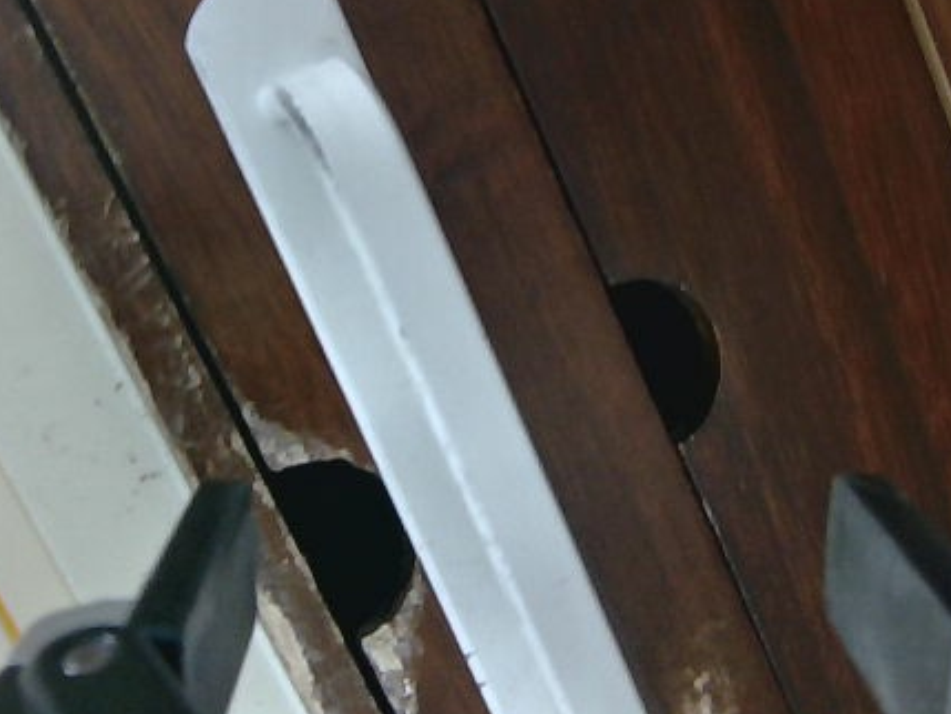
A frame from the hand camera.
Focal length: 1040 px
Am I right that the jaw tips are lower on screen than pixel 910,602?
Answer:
No
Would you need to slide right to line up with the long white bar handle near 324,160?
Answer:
No
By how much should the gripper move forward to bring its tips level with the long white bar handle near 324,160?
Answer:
0.8 in
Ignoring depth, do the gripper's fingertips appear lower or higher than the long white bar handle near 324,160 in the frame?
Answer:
Lower
